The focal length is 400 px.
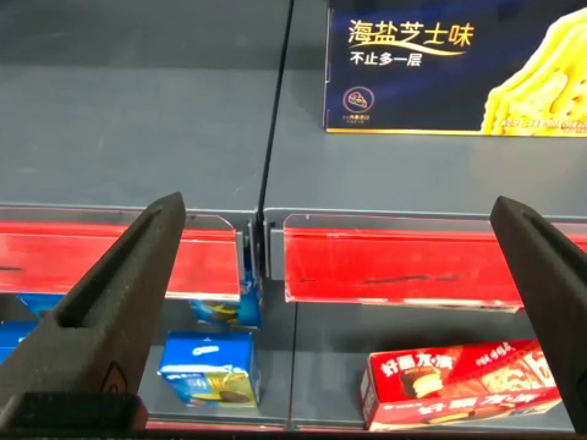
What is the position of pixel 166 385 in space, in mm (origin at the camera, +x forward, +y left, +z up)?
(549, 172, -226)

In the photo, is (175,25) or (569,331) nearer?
(569,331)

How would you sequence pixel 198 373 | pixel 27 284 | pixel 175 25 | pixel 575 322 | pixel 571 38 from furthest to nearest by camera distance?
pixel 198 373, pixel 175 25, pixel 27 284, pixel 571 38, pixel 575 322

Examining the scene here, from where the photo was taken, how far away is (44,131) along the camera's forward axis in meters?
0.26

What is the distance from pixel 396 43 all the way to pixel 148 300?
17.3 centimetres

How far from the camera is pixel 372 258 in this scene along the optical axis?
0.20 meters

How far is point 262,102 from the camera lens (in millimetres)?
265

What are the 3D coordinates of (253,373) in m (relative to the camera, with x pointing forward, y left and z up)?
(0.496, 0.049, -0.191)

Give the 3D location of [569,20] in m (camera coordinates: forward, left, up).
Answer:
(0.185, -0.134, 0.097)

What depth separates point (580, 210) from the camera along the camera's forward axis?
199 mm

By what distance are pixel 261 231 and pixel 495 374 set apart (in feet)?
1.27

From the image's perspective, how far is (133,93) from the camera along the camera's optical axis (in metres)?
0.28

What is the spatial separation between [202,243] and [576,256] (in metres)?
0.16

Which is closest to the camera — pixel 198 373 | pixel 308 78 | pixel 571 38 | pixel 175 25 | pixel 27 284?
pixel 571 38

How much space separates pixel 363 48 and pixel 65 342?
7.36 inches

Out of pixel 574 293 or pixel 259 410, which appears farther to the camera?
pixel 259 410

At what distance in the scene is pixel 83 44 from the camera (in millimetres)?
319

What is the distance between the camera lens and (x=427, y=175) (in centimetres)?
21.9

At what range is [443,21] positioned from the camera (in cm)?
18.9

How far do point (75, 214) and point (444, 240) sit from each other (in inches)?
7.51

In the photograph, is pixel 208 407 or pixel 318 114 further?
pixel 208 407

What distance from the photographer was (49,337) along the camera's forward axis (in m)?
0.07

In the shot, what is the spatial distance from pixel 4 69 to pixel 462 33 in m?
0.32
